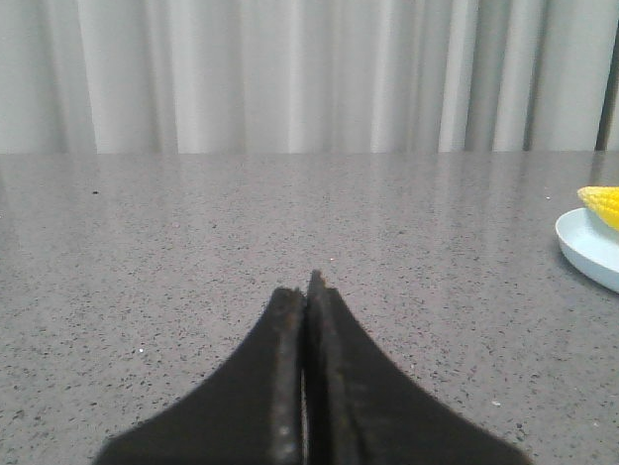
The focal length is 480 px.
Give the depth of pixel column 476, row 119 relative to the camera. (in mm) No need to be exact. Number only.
772

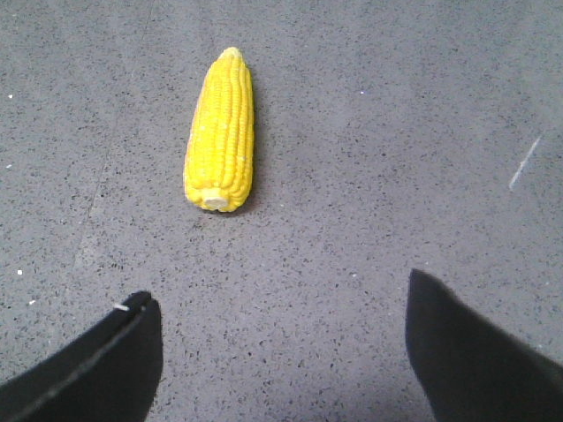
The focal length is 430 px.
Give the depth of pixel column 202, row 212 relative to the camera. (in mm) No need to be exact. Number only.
339

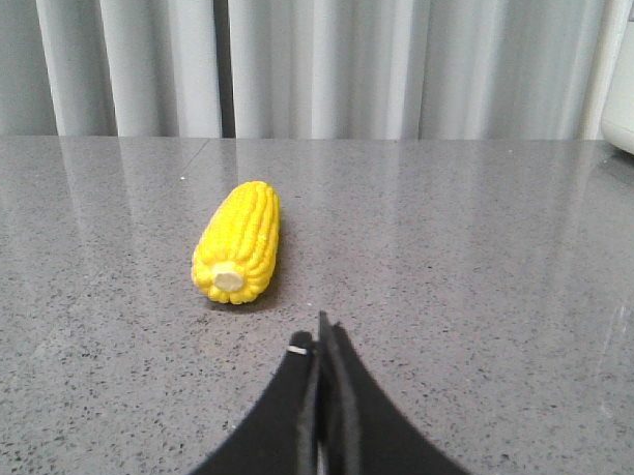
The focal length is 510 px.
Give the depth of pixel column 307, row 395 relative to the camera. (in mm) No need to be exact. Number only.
85

